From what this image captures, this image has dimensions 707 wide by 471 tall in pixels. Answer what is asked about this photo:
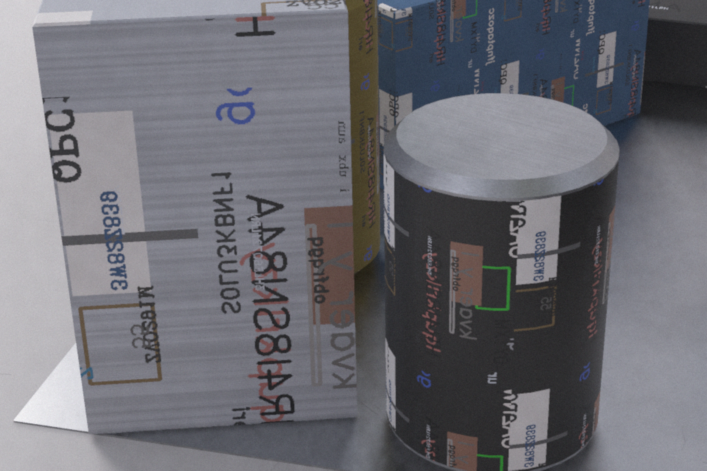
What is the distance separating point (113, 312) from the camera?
0.455 metres

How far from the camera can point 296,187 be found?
17.28 inches

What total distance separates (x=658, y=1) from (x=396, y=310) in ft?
1.270

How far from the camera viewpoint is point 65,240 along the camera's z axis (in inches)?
17.36

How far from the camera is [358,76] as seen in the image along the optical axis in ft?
1.724

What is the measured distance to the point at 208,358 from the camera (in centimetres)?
46.7

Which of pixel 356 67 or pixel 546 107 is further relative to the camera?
pixel 356 67

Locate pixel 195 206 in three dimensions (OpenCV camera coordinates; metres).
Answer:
(-0.051, -0.009, 0.439)

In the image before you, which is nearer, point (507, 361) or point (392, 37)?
point (507, 361)

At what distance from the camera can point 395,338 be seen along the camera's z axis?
448 mm

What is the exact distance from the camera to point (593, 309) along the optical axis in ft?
1.422

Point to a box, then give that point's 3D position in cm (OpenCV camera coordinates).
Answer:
(204, 207), at (-4.8, -0.9, 44.0)

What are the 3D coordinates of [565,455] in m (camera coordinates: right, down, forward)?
(0.070, 0.073, 0.453)

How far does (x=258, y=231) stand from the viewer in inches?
17.53

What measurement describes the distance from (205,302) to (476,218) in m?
0.104

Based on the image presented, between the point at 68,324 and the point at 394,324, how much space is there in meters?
0.160

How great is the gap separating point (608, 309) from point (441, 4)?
0.518ft
